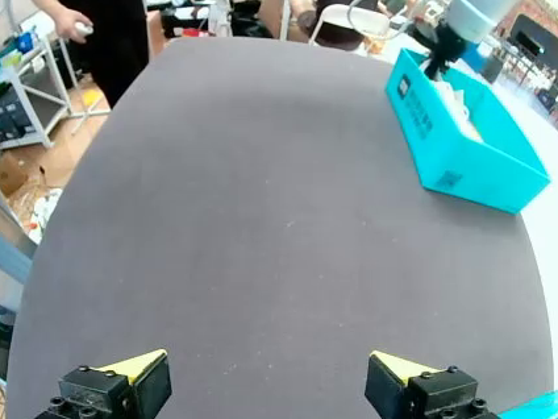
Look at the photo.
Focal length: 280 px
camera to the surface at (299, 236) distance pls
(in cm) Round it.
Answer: 38
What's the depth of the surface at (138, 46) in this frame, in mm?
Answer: 845
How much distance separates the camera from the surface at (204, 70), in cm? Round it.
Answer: 63
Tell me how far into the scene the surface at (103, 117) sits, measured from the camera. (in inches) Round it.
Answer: 65
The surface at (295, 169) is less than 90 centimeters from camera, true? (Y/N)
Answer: Y
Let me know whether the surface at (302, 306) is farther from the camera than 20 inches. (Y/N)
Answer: N
